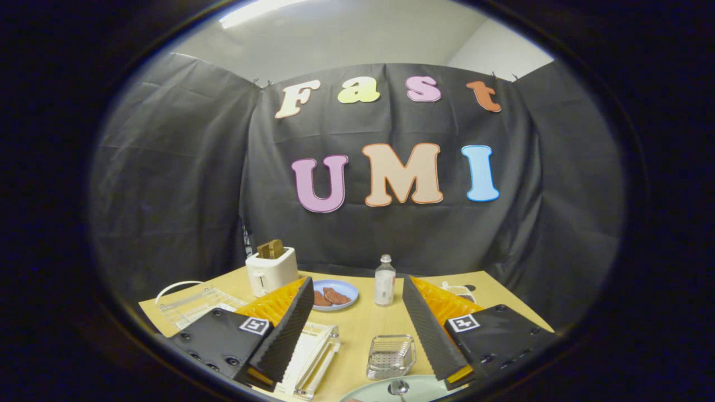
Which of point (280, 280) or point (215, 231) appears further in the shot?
point (215, 231)

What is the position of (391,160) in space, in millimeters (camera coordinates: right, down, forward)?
(130, -249, 795)

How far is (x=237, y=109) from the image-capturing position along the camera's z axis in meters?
0.766

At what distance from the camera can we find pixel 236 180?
853 mm

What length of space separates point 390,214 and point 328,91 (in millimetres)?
862

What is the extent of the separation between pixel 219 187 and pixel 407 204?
958 millimetres

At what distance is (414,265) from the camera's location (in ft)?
2.567

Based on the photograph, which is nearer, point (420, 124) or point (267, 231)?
point (420, 124)

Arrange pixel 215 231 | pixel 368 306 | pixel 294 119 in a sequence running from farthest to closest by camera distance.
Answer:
1. pixel 294 119
2. pixel 215 231
3. pixel 368 306

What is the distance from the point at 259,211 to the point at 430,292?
1024 mm

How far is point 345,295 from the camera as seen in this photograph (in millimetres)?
541

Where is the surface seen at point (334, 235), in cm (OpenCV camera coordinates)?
(-13.6, 14.9, 86.6)

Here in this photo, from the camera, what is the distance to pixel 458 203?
0.729 meters

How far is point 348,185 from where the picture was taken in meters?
0.836

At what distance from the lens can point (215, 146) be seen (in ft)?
2.250

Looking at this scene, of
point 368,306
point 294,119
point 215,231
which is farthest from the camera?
point 294,119

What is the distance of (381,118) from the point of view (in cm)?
79.5

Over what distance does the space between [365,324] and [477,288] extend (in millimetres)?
415

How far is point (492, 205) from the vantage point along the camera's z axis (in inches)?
26.39

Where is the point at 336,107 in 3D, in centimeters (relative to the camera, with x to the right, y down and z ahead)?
(-13.9, -61.8, 83.0)

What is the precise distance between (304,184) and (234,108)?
2.505ft

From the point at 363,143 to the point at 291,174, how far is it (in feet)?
1.346
